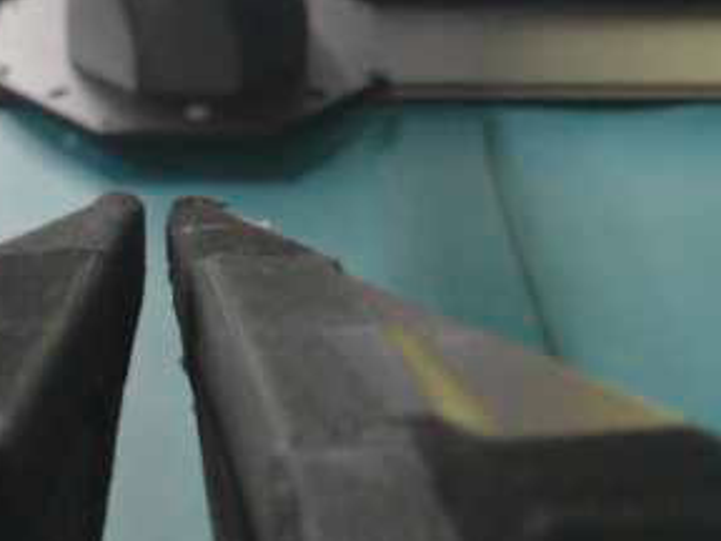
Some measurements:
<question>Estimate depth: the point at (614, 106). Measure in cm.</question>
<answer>That's 78.2 centimetres.</answer>
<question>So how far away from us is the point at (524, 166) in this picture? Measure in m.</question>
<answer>0.729 metres, roughly.</answer>
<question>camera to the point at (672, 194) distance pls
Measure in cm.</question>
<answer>Somewhere near 71.7 centimetres.</answer>
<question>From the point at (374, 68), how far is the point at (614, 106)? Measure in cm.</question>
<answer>Just about 11.6 centimetres.</answer>
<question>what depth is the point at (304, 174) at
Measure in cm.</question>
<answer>Looks like 70.9 centimetres.</answer>
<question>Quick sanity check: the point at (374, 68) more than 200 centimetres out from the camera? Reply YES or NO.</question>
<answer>NO</answer>
